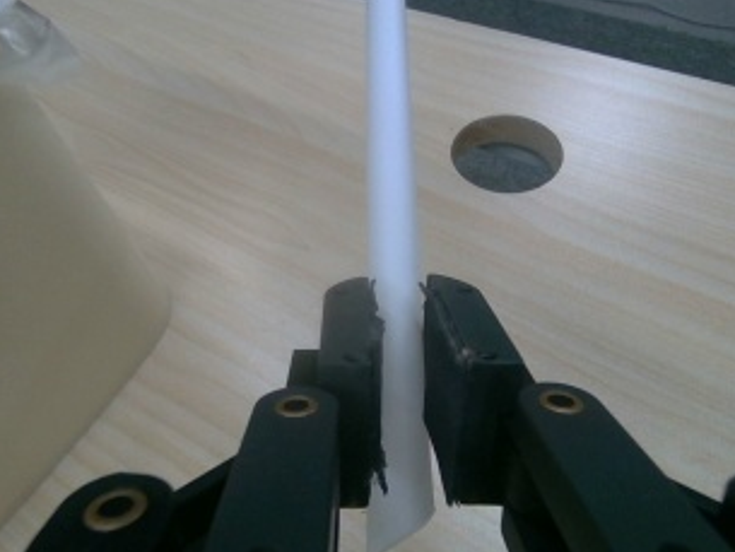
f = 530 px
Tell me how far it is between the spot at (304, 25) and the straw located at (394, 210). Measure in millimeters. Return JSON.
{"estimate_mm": 254}
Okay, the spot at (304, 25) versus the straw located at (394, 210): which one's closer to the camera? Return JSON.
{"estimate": "straw located at (394, 210)"}
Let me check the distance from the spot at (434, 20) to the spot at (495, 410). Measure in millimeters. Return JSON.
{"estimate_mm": 285}
